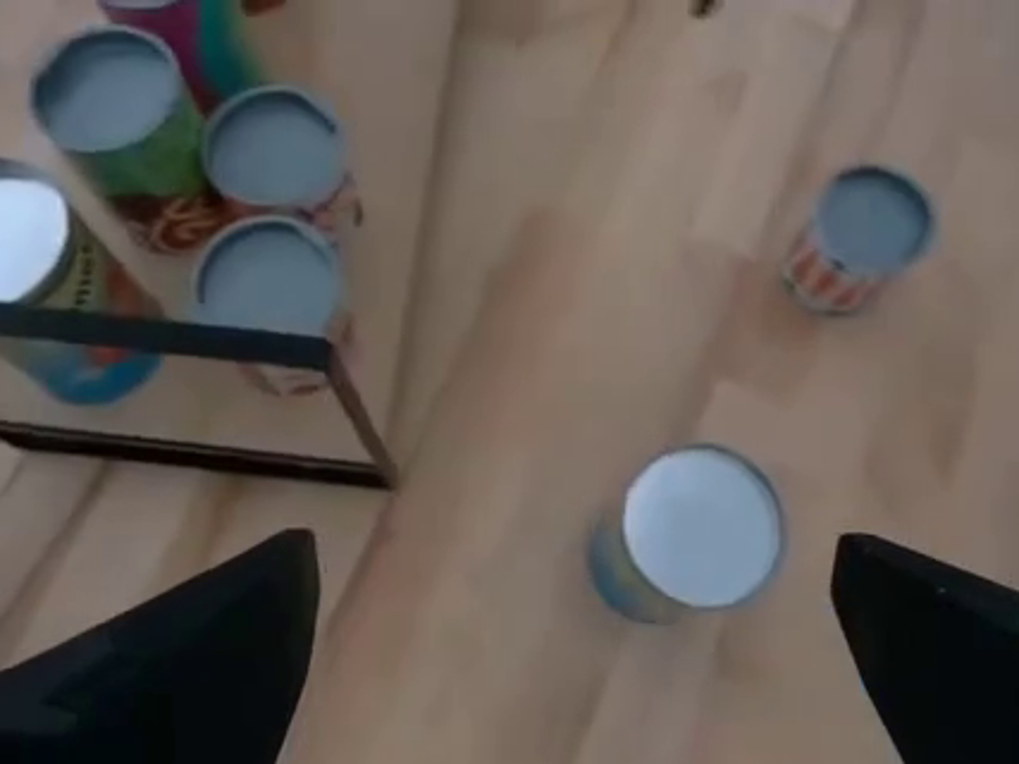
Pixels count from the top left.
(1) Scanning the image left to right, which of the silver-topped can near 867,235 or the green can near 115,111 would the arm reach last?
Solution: the silver-topped can
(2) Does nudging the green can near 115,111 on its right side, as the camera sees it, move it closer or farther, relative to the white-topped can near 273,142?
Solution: farther
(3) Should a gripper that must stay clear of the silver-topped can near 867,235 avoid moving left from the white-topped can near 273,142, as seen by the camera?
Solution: no
